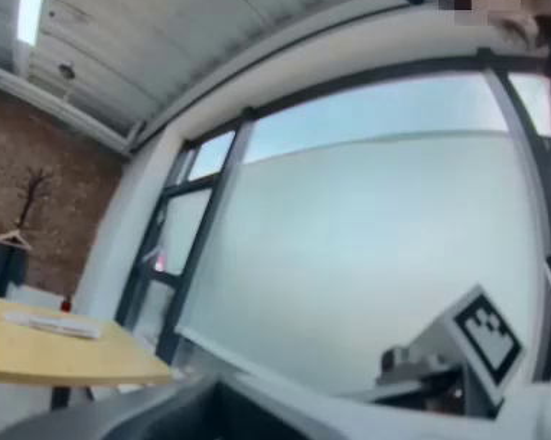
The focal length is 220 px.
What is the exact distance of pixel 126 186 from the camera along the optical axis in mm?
2270

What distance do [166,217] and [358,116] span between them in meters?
1.89

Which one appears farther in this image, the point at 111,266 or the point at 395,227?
the point at 111,266

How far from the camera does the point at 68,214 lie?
6.717 ft

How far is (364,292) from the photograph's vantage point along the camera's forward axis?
86.4 cm

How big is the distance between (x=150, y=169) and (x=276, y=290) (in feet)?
6.05

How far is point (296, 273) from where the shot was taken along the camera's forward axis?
1.06m

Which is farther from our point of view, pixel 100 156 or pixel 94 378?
pixel 100 156

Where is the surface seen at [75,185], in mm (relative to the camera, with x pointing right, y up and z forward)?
(-2581, 618, 2157)

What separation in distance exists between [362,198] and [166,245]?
164.2 centimetres

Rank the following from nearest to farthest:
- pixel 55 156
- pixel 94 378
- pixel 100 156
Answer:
1. pixel 94 378
2. pixel 55 156
3. pixel 100 156

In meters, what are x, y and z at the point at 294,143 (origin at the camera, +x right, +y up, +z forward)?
(0.141, 0.516, 1.513)

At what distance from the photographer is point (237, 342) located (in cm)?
101.3

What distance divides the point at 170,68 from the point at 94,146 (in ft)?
5.42

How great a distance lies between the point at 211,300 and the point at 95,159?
2792mm

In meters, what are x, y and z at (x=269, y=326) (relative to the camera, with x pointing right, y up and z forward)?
(-0.014, -0.516, 0.983)

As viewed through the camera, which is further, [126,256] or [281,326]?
[126,256]

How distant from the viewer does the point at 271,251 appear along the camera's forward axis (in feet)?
3.92

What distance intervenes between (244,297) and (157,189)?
162.3 cm

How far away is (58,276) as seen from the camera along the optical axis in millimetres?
1830

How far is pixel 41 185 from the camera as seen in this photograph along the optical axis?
1762mm

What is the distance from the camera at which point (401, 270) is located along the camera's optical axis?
832mm

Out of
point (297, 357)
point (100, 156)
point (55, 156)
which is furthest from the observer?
point (100, 156)
